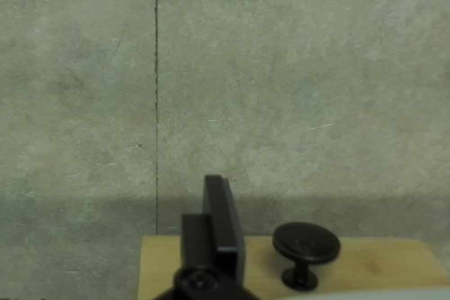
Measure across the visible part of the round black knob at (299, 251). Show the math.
Actual size: about 2.4 cm
Opposite edges: (273, 233), (317, 264)
Size in pixels = sqrt((317 - 273)^2 + (264 - 233)^2) = 54 px
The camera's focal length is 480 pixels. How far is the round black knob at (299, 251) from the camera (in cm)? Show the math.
Depth = focal length * actual size / size in pixels = 480 * 2.4 / 54 = 21.3 cm
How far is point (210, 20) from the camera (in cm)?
29.7
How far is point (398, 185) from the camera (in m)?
0.351
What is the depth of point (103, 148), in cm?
33.8
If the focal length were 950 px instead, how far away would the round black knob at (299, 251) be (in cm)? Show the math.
Depth = focal length * actual size / size in pixels = 950 * 2.4 / 54 = 42.2 cm
